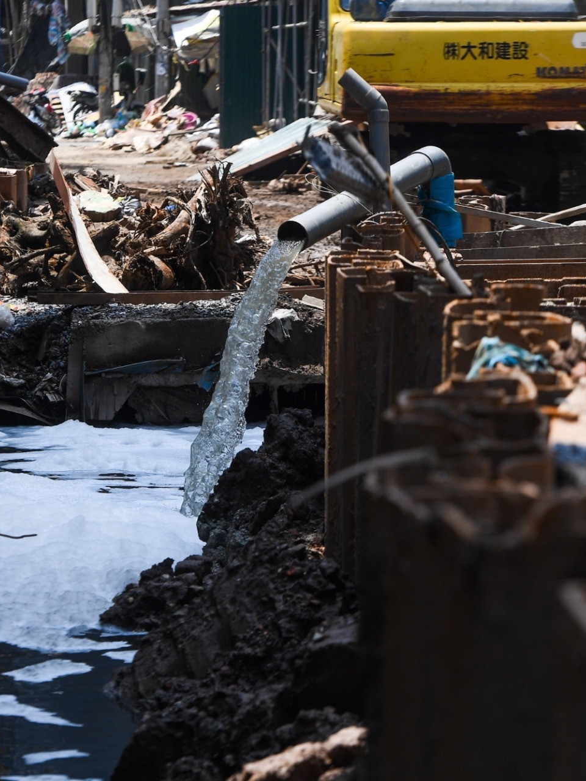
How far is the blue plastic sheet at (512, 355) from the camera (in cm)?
615.2
